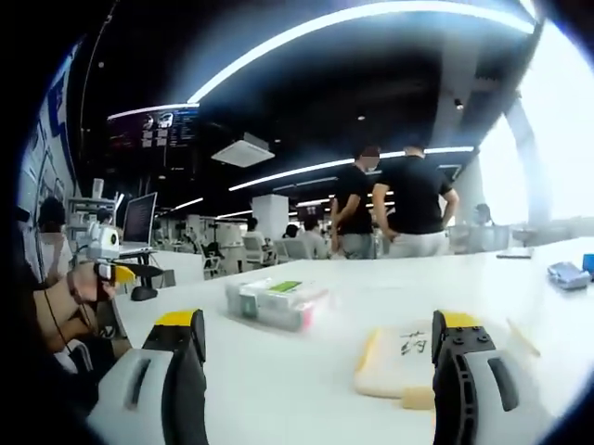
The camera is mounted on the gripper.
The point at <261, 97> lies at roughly 2248 mm from the camera.
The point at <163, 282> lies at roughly 1575 mm from the camera.
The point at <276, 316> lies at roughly 340 mm from the camera.
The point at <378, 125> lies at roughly 3081 mm from the camera.
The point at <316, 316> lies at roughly 376 mm from the camera.
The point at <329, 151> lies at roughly 3936 mm from the camera.
